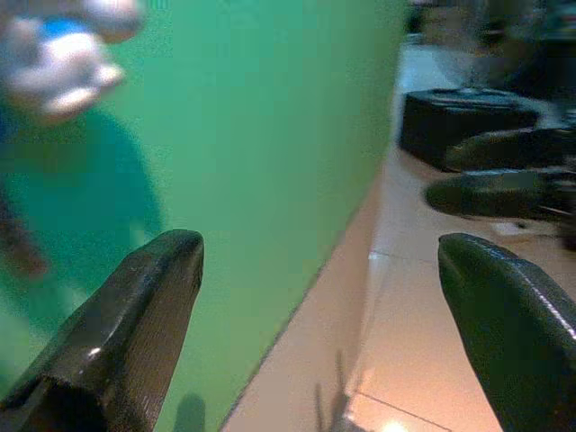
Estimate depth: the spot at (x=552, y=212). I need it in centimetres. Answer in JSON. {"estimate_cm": 18.0}
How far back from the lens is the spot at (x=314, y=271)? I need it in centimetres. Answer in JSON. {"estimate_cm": 37.8}
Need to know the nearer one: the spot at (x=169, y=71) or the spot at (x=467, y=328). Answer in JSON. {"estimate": "spot at (x=467, y=328)"}
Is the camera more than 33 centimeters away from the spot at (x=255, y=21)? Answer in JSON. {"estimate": false}
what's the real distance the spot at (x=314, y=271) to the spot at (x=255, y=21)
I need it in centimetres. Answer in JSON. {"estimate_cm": 25.3}
